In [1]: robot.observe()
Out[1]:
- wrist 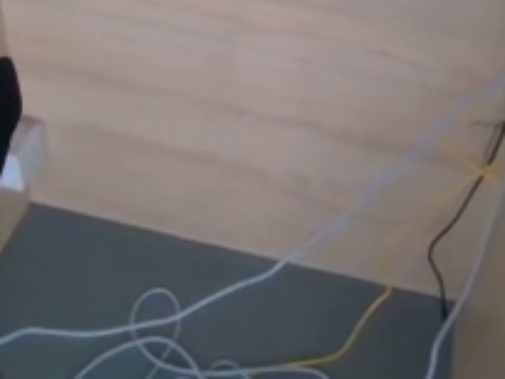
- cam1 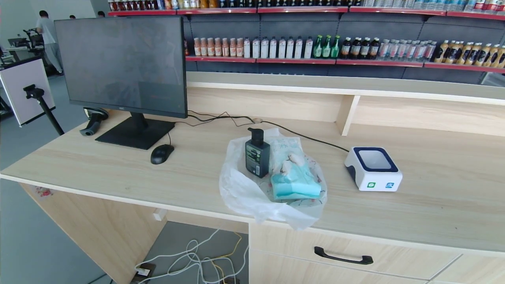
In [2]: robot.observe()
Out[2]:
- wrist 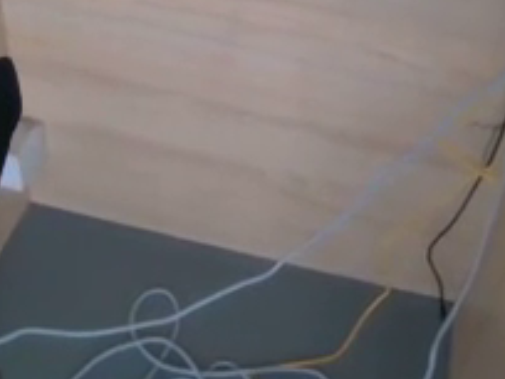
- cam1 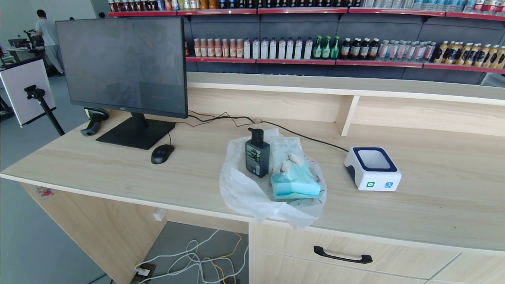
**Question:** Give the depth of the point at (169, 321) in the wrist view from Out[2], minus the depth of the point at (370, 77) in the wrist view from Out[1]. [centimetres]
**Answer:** 22.9

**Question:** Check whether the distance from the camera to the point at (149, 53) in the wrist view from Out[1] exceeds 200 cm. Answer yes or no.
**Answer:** No

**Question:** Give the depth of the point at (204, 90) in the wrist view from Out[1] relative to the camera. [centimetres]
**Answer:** 108.3

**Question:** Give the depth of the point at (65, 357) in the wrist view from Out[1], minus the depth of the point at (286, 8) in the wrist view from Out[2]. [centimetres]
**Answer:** 24.0

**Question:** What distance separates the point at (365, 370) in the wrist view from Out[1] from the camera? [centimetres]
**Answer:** 120.0

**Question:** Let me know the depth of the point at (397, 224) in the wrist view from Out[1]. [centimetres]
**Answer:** 119.5

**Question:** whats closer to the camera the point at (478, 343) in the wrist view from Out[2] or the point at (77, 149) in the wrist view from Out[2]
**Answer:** point at (478, 343) in the wrist view from Out[2]

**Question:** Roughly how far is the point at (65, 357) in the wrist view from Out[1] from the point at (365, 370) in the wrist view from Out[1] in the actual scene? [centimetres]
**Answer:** 43.2

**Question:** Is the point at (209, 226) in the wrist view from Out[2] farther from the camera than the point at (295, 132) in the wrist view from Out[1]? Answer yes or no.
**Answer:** Yes

